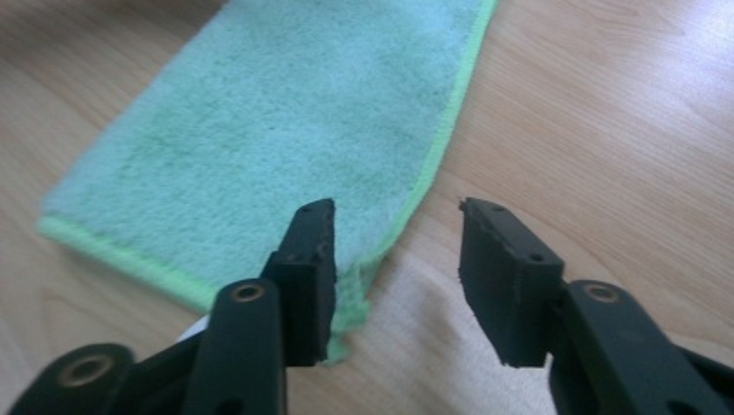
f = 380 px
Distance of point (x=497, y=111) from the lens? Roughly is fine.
17 cm
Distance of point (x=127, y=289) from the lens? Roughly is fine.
13 cm
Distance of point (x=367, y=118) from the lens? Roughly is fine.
17 cm
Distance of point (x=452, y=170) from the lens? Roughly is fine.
16 cm
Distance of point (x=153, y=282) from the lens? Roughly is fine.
14 cm
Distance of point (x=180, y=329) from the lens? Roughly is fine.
13 cm
